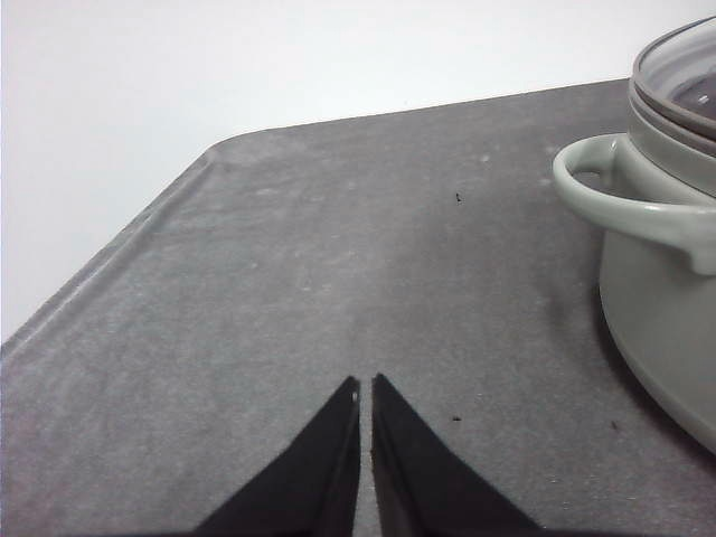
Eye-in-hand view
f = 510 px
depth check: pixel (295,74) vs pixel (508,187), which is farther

pixel (295,74)

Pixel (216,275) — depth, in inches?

17.2 inches

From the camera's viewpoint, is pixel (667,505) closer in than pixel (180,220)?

yes

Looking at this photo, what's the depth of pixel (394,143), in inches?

24.8 inches

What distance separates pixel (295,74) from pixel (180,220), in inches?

11.4 inches

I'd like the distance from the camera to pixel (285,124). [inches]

29.7 inches

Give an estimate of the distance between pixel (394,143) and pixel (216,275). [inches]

11.8 inches

